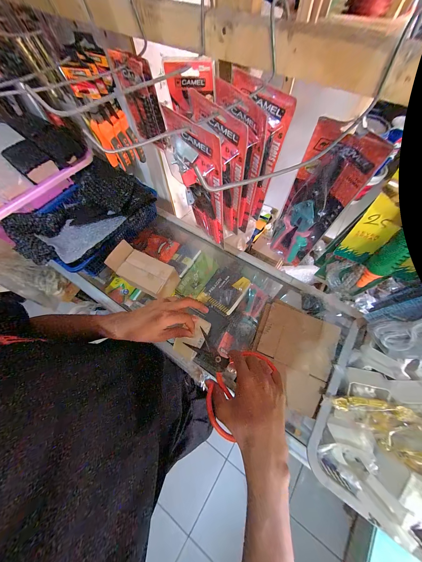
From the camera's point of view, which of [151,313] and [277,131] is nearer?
[277,131]

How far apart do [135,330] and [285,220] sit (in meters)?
0.367

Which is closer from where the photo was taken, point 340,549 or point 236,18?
point 236,18

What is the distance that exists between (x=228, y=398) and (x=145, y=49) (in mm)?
603

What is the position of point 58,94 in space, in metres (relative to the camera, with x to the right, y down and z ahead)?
(-0.394, -0.481, 0.467)

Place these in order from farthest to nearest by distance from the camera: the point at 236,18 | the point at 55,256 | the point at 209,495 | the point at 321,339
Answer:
the point at 209,495
the point at 55,256
the point at 321,339
the point at 236,18

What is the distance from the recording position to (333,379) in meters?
0.363

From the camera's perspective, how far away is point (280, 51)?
0.215 m

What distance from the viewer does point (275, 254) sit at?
0.728 meters

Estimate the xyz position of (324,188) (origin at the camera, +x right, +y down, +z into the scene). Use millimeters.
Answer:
(170, -140, 273)

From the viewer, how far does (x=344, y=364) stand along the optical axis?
1.227 ft

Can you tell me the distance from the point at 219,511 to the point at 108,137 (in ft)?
5.966

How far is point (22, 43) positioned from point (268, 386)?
0.855m

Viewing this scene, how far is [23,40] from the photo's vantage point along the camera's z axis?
1.278 feet

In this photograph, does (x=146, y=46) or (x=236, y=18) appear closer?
(x=236, y=18)

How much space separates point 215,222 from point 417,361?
1.637 ft

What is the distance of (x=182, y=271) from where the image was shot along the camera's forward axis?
690mm

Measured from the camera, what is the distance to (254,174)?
29.9 centimetres

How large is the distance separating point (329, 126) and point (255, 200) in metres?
0.174

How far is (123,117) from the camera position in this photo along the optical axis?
0.418 metres

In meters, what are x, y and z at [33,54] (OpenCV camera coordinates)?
(-0.402, -0.514, 0.410)

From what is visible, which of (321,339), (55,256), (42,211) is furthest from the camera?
(42,211)

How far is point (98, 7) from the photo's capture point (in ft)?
0.995
